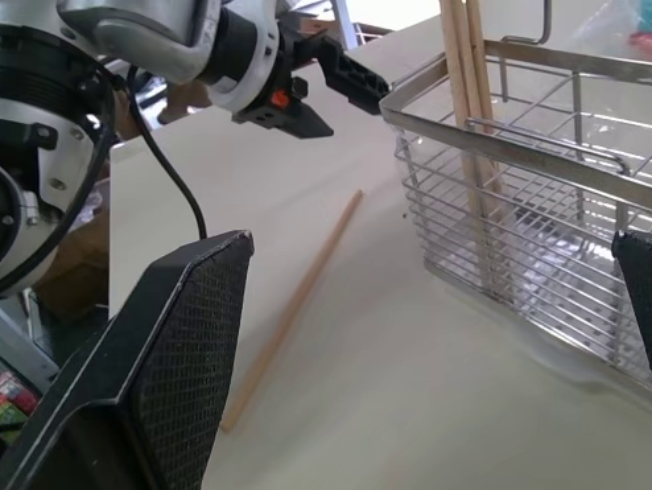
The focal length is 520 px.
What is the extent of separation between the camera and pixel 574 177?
0.203 meters

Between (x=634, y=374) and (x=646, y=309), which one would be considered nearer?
(x=646, y=309)

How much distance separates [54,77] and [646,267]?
0.930 ft

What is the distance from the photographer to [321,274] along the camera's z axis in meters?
0.406

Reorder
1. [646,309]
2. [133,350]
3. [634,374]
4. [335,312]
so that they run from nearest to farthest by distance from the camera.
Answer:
[133,350], [646,309], [634,374], [335,312]

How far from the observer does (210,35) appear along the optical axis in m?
0.290

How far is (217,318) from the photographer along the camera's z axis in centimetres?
8.3

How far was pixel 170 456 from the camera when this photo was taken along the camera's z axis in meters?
0.067

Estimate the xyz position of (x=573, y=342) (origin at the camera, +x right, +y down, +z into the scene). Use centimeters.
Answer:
(13.6, 5.4, 28.2)

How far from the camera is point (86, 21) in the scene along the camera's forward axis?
0.266 metres

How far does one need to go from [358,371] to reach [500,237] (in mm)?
122

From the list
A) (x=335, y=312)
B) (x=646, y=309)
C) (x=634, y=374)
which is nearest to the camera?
(x=646, y=309)

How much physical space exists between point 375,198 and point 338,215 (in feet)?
0.119

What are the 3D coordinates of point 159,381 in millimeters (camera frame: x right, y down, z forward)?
(-20, 16, 65)

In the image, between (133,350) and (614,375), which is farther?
(614,375)

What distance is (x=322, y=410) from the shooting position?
31.5cm

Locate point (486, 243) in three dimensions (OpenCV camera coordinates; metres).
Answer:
(0.098, -0.001, 0.315)

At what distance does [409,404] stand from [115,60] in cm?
26.0

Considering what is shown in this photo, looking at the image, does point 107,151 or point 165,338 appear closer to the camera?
point 165,338

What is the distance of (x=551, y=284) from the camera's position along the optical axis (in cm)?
31.6

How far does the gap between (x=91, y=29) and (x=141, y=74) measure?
63 mm

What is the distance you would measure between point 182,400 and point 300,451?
0.815ft

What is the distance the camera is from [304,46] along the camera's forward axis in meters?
0.343
